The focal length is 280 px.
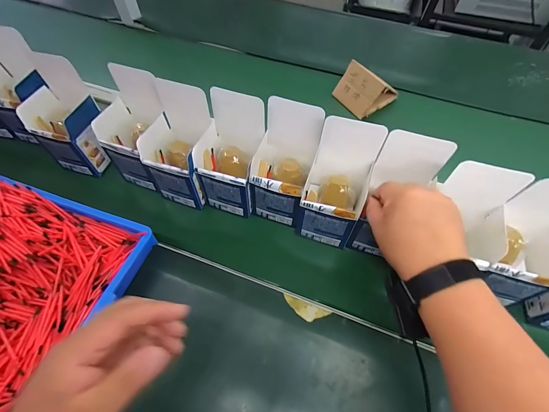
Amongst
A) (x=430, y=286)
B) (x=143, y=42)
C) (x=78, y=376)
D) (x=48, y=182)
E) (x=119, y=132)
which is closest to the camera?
(x=78, y=376)

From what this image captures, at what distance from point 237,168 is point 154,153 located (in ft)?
0.438

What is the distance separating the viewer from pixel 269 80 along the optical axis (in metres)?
1.055

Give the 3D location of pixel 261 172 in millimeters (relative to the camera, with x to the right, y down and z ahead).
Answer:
(-20, -53, 446)

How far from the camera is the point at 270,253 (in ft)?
1.898

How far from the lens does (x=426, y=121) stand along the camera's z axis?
30.07 inches

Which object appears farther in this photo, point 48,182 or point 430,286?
point 48,182

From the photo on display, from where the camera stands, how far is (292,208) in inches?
16.98

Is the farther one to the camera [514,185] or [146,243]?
[146,243]

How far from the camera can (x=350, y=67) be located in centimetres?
60.8

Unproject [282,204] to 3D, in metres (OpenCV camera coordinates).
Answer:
(0.012, -0.002, 0.430)

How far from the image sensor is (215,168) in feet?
1.524

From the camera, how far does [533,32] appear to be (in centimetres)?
147.3

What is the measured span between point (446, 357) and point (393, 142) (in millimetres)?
241

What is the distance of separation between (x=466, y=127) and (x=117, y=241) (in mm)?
852

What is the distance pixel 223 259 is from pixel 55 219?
284 mm

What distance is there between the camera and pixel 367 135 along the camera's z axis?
14.45 inches

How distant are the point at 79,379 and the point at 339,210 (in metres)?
0.314

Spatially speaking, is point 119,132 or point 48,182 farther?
point 48,182

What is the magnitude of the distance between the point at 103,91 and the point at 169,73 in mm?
354

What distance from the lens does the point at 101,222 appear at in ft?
1.397

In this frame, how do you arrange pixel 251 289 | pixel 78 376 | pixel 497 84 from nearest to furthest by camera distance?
pixel 78 376 < pixel 251 289 < pixel 497 84

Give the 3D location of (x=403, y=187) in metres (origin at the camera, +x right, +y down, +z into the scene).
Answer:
(0.135, -0.019, 0.297)
